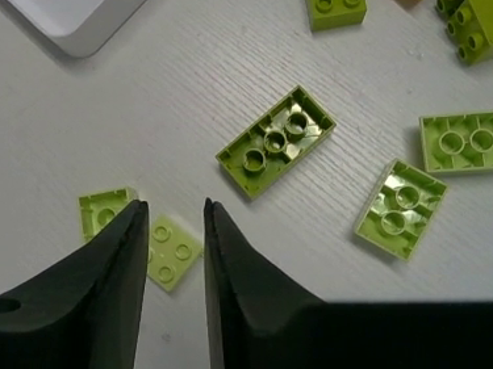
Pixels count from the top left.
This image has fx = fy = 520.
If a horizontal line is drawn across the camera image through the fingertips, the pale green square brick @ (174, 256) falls below it.
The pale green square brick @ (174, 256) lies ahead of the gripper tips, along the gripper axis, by 0.06 m.
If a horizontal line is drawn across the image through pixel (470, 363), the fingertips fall above it.
